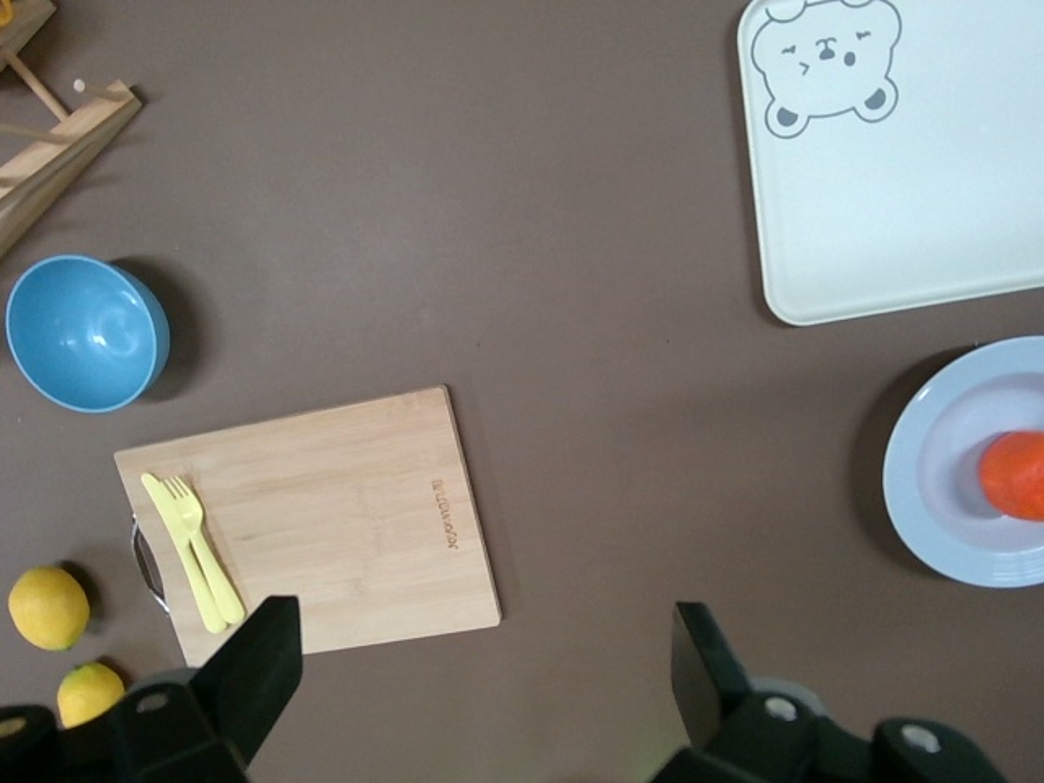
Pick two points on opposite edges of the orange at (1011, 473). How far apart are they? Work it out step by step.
Actual span: about 7.0 cm
Endpoints: (1011, 433), (1011, 516)
Apparent span = 516 - 433 = 83 px
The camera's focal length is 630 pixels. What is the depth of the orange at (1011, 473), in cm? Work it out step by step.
Distance = focal length * actual span / apparent span = 630 * 7.0 / 83 = 53.1 cm
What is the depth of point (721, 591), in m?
0.601
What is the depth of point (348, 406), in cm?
57.5
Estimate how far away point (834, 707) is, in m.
0.617
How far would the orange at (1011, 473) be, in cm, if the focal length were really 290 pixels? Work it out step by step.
Distance = focal length * actual span / apparent span = 290 * 7.0 / 83 = 24.5 cm
